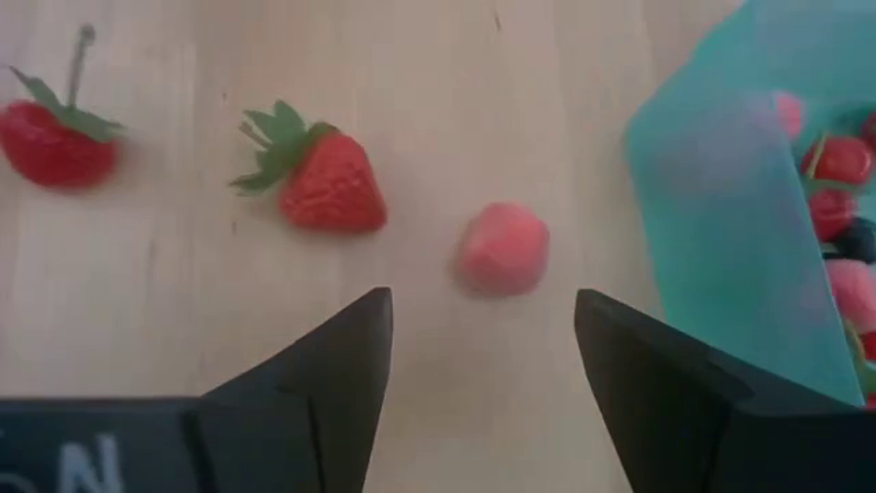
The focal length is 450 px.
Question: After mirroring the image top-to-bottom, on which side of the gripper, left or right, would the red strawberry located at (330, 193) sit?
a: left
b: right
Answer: a

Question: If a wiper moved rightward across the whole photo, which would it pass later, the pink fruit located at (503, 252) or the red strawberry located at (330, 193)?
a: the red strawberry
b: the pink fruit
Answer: b

